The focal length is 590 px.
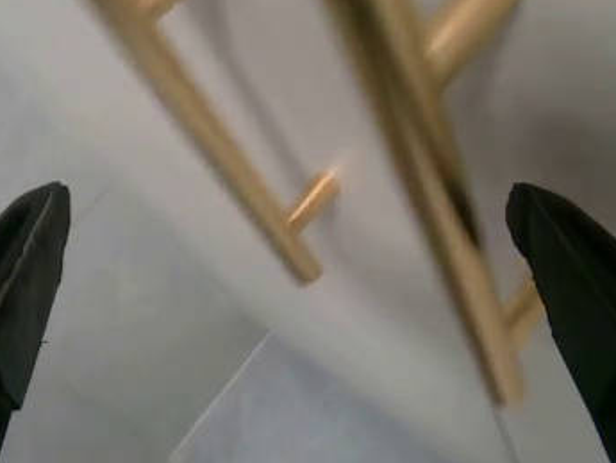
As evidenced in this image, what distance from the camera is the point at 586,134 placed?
0.137 m

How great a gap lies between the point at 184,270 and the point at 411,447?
361 mm

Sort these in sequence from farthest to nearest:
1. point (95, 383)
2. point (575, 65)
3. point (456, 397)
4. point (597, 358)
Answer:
1. point (95, 383)
2. point (456, 397)
3. point (575, 65)
4. point (597, 358)

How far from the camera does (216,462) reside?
83.1 cm

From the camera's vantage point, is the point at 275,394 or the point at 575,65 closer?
the point at 575,65

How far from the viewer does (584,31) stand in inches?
4.58

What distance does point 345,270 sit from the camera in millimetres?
351

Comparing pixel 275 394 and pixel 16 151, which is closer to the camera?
pixel 16 151

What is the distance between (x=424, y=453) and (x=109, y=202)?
48.7 cm

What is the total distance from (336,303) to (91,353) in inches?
15.27

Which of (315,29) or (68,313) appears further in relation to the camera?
(68,313)

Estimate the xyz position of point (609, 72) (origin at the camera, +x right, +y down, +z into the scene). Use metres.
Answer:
(0.059, -0.032, 0.120)

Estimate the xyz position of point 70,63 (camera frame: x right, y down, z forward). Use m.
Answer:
(-0.162, -0.115, 0.381)

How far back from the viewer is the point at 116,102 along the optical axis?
388 millimetres

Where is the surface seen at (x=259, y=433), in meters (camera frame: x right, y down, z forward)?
(-0.070, 0.284, 0.831)

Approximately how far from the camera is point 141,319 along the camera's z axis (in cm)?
71.4

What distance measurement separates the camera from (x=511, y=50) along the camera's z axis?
0.429 feet

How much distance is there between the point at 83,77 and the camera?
0.391 m

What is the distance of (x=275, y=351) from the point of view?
88.9 centimetres

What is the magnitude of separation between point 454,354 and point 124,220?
423 millimetres

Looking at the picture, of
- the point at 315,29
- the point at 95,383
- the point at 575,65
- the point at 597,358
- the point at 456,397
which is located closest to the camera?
the point at 597,358

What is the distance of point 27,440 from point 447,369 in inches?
20.87

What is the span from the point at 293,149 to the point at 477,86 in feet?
0.370
